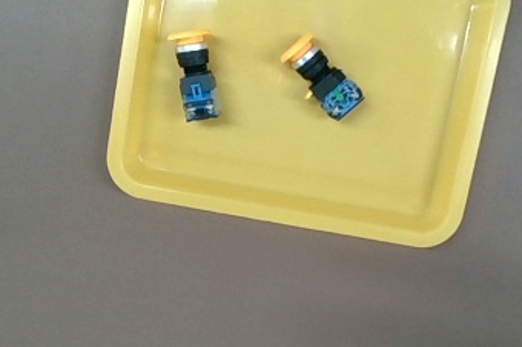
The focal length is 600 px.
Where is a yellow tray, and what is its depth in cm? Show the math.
Location: (410, 19)
Edge pixels: (124, 44), (485, 108)
Size in pixels = sqrt((485 - 124)^2 + (108 - 44)^2) = 367 px
Real size: about 33.2 cm
Distance = focal length * real size / size in pixels = 600 * 33.2 / 367 = 54.3 cm
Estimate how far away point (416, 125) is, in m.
0.570
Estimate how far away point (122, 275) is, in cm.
58.8
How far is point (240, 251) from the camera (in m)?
0.584
